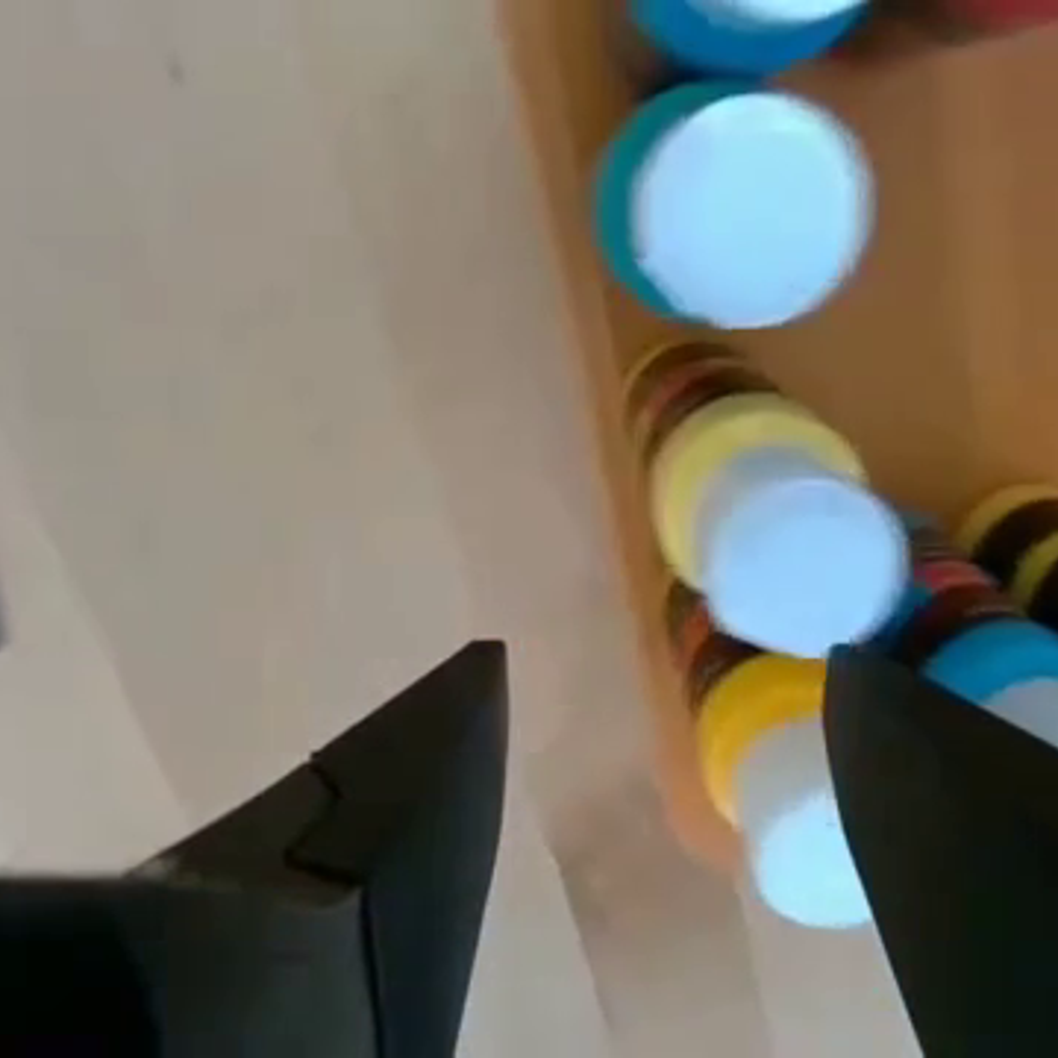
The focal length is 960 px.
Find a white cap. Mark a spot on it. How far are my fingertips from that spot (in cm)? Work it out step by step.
Where the fingertips would meet: at (678, 685), depth ≈ 10.9 cm
White cap: at (750, 192), depth ≈ 11.1 cm
Ahead = object depth - fingertip depth = 11.1 - 10.9 = 0.2 cm
Right of the fingertips ≈ 0.9 cm
Down from the fingertips ≈ -5.7 cm
Total distance = √(ahead² + right² + down²) = √(0.2² + 0.9² + (-5.7)²) = 5.8 cm
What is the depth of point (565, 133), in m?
0.202
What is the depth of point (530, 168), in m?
0.204
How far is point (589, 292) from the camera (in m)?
0.214
